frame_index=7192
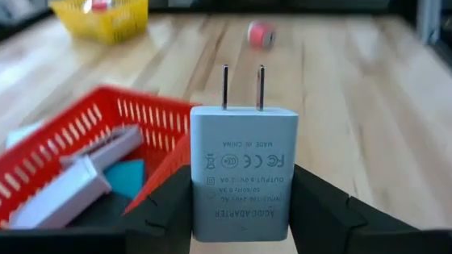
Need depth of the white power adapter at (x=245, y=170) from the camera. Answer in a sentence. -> Along the camera's viewing axis, the white power adapter at (x=245, y=170) is 8.6 cm out.
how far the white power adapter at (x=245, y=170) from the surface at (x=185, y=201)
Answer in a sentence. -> The distance from the white power adapter at (x=245, y=170) to the surface at (x=185, y=201) is 2.1 cm.
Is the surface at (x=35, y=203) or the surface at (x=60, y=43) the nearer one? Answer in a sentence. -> Between the surface at (x=35, y=203) and the surface at (x=60, y=43), the one more in the foreground is the surface at (x=35, y=203).
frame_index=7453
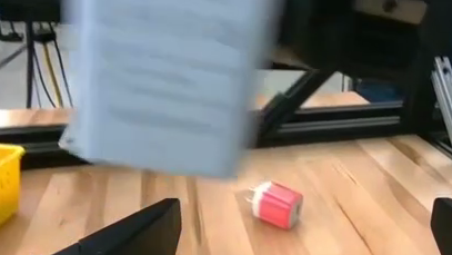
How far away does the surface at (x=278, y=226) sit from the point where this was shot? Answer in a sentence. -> The camera depth at the surface at (x=278, y=226) is 30.0 cm.
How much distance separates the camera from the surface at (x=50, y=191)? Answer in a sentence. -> The surface at (x=50, y=191) appears at a camera distance of 36.3 cm.
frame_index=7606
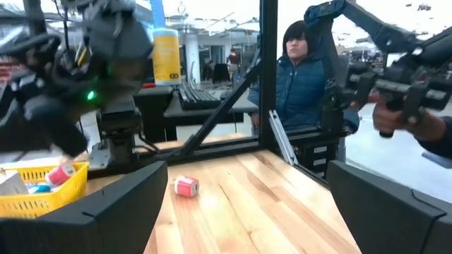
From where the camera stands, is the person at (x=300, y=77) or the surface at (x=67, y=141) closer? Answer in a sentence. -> Between the person at (x=300, y=77) and the surface at (x=67, y=141), the one that comes first in depth is the surface at (x=67, y=141).
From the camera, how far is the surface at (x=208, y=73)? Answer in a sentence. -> Seen from the camera, the surface at (x=208, y=73) lies at a depth of 375.9 cm.
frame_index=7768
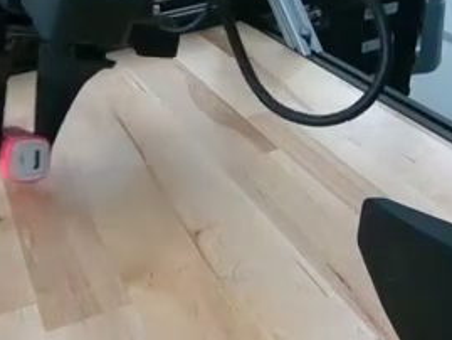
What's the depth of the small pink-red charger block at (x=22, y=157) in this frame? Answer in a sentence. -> The camera depth at the small pink-red charger block at (x=22, y=157) is 31.8 cm.
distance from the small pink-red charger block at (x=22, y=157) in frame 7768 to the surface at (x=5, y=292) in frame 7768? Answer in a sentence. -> From the small pink-red charger block at (x=22, y=157) in frame 7768 to the surface at (x=5, y=292) in frame 7768 it is 8.6 cm.
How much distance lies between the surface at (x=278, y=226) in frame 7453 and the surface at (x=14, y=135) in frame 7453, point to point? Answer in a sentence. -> The vector from the surface at (x=278, y=226) in frame 7453 to the surface at (x=14, y=135) in frame 7453 has a length of 31.7 cm.
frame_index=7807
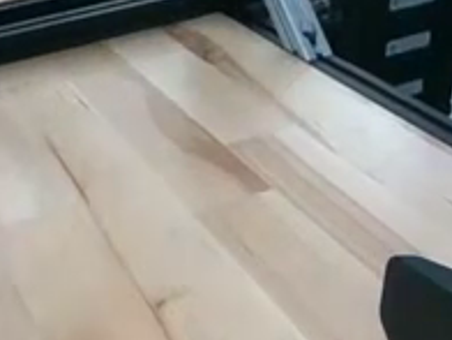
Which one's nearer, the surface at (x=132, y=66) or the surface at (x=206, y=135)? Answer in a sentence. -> Out of the surface at (x=132, y=66) and the surface at (x=206, y=135), closest to the camera is the surface at (x=206, y=135).
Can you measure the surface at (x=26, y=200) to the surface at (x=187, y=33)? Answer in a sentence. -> The actual distance between the surface at (x=26, y=200) and the surface at (x=187, y=33) is close to 22.2 cm.
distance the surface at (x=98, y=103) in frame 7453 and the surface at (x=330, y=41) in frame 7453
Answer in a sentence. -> The real-world distance between the surface at (x=98, y=103) in frame 7453 and the surface at (x=330, y=41) in frame 7453 is approximately 9.2 cm.
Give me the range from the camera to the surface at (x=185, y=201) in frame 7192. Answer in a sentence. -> Relative to the camera, the surface at (x=185, y=201) in frame 7192 sits at a depth of 8.0 cm.
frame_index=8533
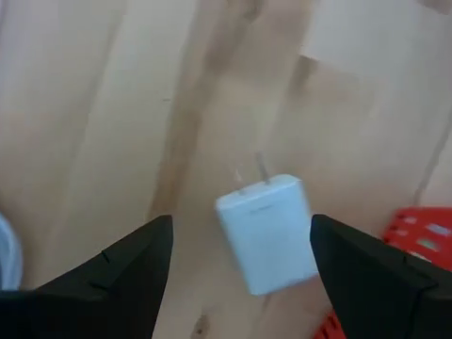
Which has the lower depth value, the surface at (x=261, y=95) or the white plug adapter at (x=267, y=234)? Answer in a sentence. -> In the depth comparison of the surface at (x=261, y=95) and the white plug adapter at (x=267, y=234), the closer one is the white plug adapter at (x=267, y=234).
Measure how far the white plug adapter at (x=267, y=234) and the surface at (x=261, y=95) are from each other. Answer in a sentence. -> The straight-line distance between the white plug adapter at (x=267, y=234) and the surface at (x=261, y=95) is 6.7 cm.
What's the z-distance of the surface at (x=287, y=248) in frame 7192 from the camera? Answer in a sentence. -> The distance from the camera to the surface at (x=287, y=248) in frame 7192 comes out to 17.7 cm.
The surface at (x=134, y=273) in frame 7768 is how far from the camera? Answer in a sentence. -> The z-distance from the camera to the surface at (x=134, y=273) in frame 7768 is 28.2 cm.
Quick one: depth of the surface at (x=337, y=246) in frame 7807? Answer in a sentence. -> Along the camera's viewing axis, the surface at (x=337, y=246) in frame 7807 is 34.0 cm out.
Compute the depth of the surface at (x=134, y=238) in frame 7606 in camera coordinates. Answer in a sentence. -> In camera coordinates, the surface at (x=134, y=238) in frame 7606 has a depth of 7.7 cm.
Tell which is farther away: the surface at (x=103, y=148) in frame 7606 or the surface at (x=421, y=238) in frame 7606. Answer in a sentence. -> Between the surface at (x=103, y=148) in frame 7606 and the surface at (x=421, y=238) in frame 7606, the one lying at greater depth is the surface at (x=103, y=148) in frame 7606.
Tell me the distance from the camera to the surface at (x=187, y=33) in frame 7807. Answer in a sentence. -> The surface at (x=187, y=33) in frame 7807 appears at a camera distance of 54.2 cm.
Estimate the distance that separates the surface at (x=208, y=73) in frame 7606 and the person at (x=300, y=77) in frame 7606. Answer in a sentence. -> The real-world distance between the surface at (x=208, y=73) in frame 7606 and the person at (x=300, y=77) in frame 7606 is approximately 265.5 cm.
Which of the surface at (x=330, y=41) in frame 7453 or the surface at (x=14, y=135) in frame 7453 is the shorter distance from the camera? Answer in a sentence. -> Between the surface at (x=330, y=41) in frame 7453 and the surface at (x=14, y=135) in frame 7453, the one closer to the camera is the surface at (x=330, y=41) in frame 7453.
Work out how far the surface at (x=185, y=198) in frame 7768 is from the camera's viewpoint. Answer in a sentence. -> Along the camera's viewing axis, the surface at (x=185, y=198) in frame 7768 is 33.2 cm out.
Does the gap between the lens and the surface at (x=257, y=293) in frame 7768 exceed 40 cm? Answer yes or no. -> no
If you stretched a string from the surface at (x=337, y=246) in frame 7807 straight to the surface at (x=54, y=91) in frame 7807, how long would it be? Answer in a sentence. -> Between the surface at (x=337, y=246) in frame 7807 and the surface at (x=54, y=91) in frame 7807, the distance is 21.6 cm.
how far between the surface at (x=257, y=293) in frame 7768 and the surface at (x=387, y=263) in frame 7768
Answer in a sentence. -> The straight-line distance between the surface at (x=257, y=293) in frame 7768 and the surface at (x=387, y=263) in frame 7768 is 17.4 cm.
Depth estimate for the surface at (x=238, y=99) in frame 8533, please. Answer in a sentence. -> Measured from the camera, the surface at (x=238, y=99) in frame 8533 is 15.1 cm away.
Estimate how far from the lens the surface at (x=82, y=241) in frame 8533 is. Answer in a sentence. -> The range from the camera to the surface at (x=82, y=241) in frame 8533 is 15.4 cm.
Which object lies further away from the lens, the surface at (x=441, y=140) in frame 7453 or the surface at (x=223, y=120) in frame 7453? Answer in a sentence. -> Between the surface at (x=441, y=140) in frame 7453 and the surface at (x=223, y=120) in frame 7453, the more distant from the lens is the surface at (x=441, y=140) in frame 7453.
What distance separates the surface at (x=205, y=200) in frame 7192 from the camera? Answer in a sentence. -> The surface at (x=205, y=200) in frame 7192 appears at a camera distance of 8.7 cm.
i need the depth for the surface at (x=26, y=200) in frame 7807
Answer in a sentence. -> In camera coordinates, the surface at (x=26, y=200) in frame 7807 has a depth of 36.4 cm.
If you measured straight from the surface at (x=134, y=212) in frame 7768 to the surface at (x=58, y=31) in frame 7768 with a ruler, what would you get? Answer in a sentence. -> The Euclidean distance from the surface at (x=134, y=212) in frame 7768 to the surface at (x=58, y=31) in frame 7768 measures 12.1 cm.
